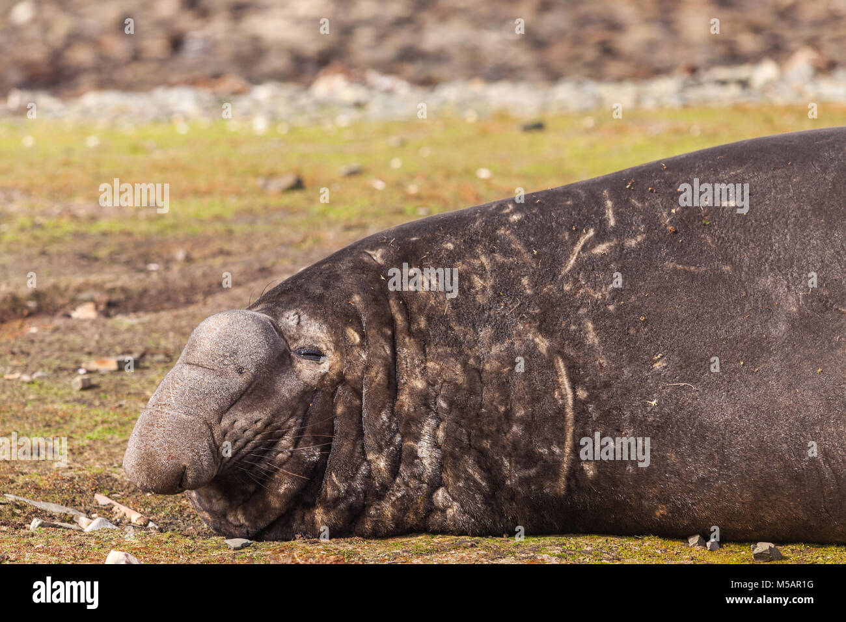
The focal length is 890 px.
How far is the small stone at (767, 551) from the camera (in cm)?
473.4
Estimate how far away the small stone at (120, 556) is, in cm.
445.3
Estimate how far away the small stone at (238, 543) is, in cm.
512.9
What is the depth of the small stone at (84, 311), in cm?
968.0
